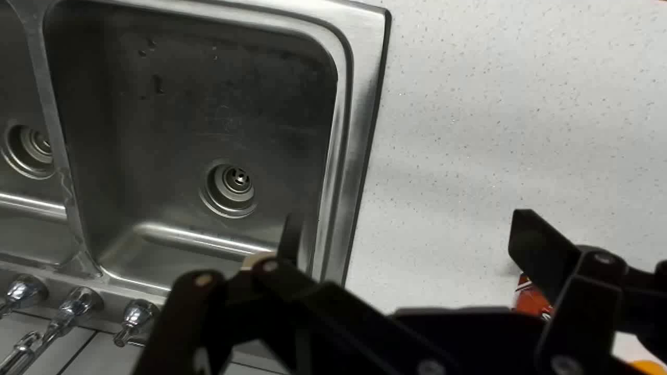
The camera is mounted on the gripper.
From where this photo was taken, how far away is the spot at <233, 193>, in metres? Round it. Approx. 0.70 m
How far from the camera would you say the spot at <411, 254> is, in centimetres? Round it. Approx. 51 cm
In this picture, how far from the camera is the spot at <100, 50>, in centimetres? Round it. Approx. 56 cm
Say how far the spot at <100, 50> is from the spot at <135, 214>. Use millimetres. Approx. 284 mm
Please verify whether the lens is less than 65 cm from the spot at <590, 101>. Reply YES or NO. YES
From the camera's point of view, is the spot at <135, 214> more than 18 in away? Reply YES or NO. YES
